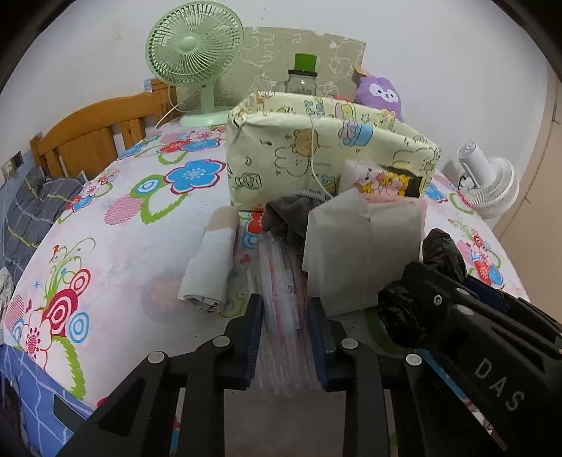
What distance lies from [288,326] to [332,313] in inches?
1.37

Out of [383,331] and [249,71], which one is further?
[249,71]

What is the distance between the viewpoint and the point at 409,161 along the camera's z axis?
16.0 centimetres

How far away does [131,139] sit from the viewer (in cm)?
55.6

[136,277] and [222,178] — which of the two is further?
[222,178]

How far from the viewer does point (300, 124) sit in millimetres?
140

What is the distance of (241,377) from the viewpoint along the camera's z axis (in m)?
0.061

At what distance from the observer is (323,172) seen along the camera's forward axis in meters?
0.172

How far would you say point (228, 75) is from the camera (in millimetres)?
477

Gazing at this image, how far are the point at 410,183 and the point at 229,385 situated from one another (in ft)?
0.595

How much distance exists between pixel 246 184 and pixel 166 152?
0.820 ft

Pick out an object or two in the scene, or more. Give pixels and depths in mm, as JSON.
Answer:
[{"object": "grey cloth", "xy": [292, 211], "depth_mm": 145}, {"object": "rolled white cloth", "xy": [211, 260], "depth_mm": 146}, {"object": "white foam pouch", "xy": [362, 243], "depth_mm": 118}]

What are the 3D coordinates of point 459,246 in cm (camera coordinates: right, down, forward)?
(22.4, 0.1, 20.6)

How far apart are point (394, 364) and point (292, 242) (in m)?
0.102

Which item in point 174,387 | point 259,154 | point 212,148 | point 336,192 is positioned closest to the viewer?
point 174,387

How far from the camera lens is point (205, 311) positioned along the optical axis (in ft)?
0.448

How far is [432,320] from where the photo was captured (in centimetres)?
8.9

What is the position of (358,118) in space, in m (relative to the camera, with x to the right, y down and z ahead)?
(0.108, -0.182, 0.258)
